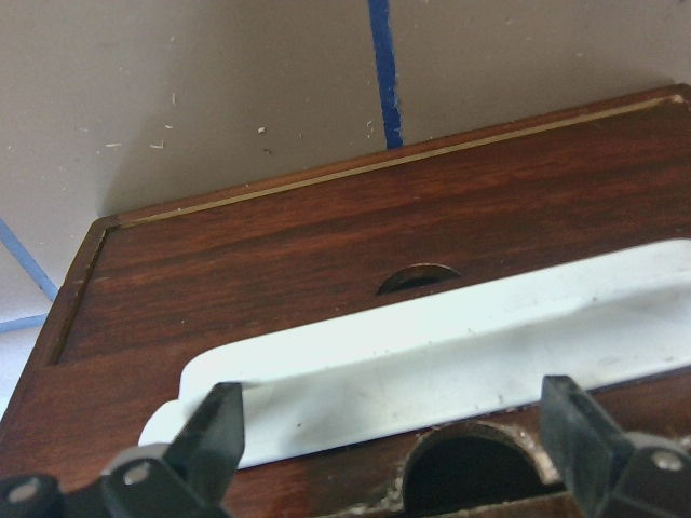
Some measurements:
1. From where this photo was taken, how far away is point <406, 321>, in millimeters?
186
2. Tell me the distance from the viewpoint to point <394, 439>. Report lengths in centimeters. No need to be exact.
17
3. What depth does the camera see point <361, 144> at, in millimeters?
286
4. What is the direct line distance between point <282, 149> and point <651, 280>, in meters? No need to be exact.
0.19
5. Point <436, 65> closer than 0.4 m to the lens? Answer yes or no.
yes
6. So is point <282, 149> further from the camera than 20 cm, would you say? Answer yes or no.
yes
